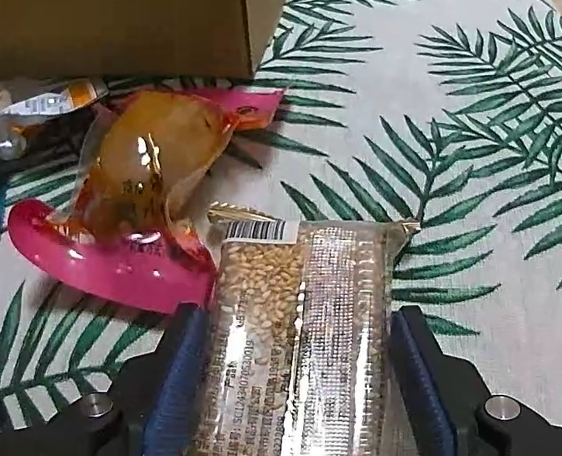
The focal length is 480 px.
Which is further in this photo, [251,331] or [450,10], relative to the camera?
[450,10]

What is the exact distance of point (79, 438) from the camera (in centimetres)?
6.9

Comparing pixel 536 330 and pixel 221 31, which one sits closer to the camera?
pixel 536 330

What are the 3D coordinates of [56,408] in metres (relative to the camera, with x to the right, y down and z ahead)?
(-0.065, 0.053, 0.121)

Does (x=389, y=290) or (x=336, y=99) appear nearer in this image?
(x=389, y=290)

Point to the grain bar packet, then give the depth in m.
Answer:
[297, 368], 0.104 m

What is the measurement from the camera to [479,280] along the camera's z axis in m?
0.138

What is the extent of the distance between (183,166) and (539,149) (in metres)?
0.137

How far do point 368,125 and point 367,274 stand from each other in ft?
0.285

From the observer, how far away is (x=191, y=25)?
186mm

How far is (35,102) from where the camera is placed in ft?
0.571

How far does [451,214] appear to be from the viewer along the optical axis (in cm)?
15.4

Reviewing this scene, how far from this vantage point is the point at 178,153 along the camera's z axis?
0.140 metres

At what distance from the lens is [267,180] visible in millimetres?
170

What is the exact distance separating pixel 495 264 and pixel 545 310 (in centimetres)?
2.2

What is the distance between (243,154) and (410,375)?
0.365 ft

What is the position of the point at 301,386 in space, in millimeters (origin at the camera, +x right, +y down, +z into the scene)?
(4, 35, 102)

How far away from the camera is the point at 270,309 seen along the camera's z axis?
0.113 m
